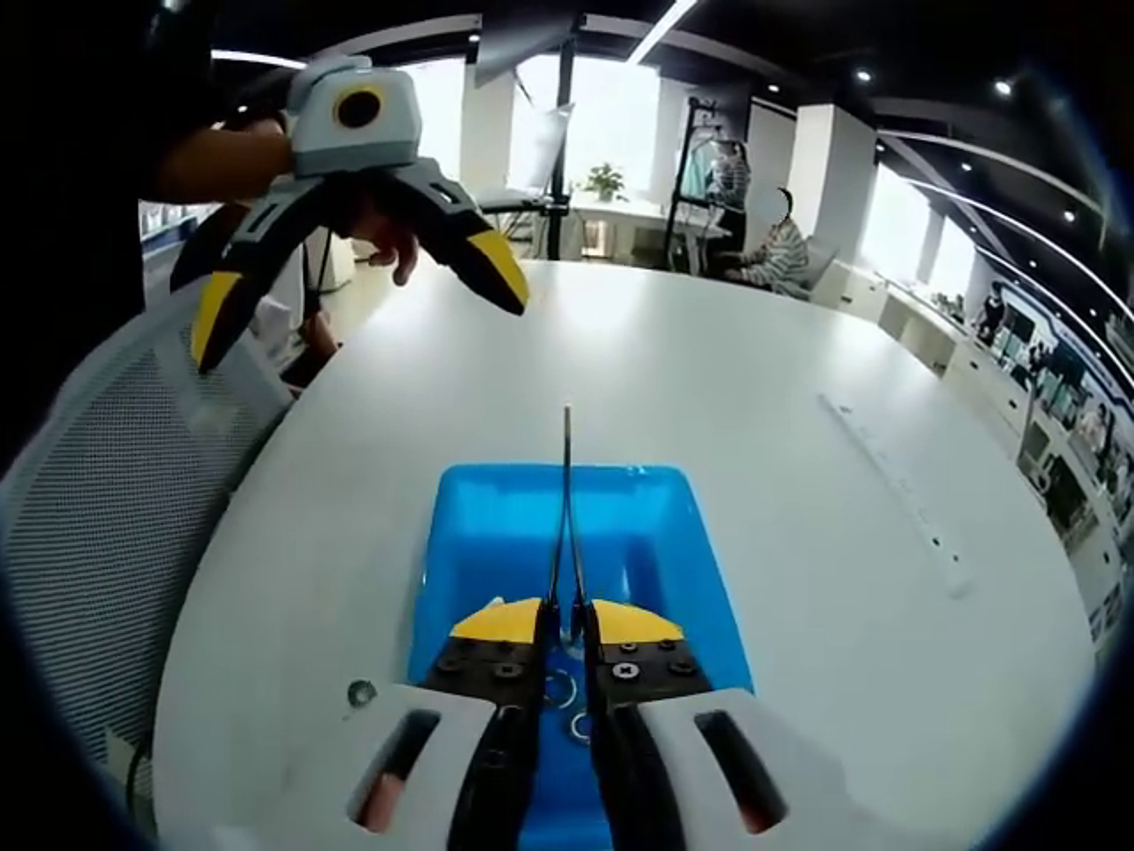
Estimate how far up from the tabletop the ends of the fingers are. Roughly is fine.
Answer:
0.05 meters.
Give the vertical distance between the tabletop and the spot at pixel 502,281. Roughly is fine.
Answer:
0.13 meters.
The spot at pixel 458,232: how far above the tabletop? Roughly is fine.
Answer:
0.15 meters.
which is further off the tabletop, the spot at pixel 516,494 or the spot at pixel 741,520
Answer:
The spot at pixel 516,494.
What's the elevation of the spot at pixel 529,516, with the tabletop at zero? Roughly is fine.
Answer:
0.02 meters.
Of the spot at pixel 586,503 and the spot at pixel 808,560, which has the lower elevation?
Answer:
The spot at pixel 808,560.
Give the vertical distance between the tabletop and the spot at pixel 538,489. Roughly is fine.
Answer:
0.04 meters.
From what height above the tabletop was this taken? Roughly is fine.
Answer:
0.18 meters.
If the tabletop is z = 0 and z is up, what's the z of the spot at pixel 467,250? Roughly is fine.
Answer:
0.14 meters.
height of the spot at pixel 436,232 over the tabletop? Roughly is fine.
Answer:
0.15 meters.
